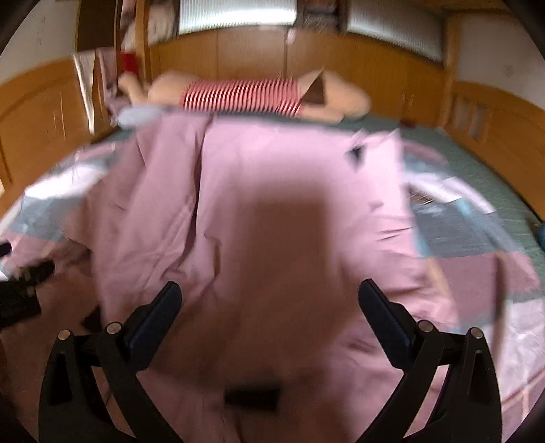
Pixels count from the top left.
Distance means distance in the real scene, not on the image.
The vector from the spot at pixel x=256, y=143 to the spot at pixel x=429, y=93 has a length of 55 inches.
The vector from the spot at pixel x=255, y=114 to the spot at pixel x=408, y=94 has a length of 38 inches.
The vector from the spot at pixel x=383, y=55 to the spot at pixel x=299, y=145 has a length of 47 inches.
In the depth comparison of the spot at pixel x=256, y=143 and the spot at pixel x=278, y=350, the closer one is the spot at pixel x=278, y=350.
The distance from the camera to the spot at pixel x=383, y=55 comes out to 32 inches.
